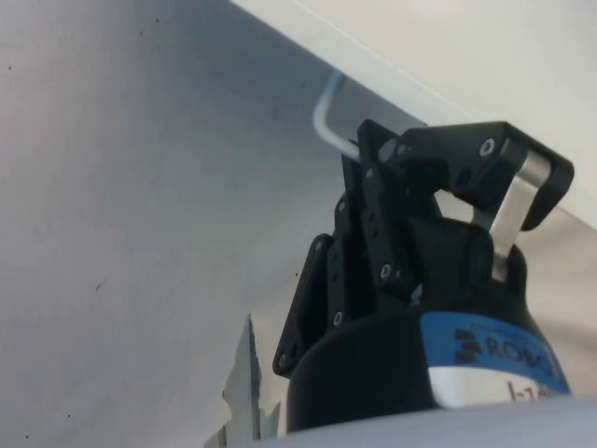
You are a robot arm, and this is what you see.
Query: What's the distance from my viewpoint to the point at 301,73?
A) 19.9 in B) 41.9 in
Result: A) 19.9 in
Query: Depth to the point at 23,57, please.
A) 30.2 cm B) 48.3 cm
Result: B) 48.3 cm
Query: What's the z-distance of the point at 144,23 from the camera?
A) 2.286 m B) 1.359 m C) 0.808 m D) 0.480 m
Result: D) 0.480 m
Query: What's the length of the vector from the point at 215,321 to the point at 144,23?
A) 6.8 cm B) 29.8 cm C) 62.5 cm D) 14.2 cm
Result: B) 29.8 cm
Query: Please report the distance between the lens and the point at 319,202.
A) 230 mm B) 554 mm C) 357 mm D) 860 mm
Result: B) 554 mm
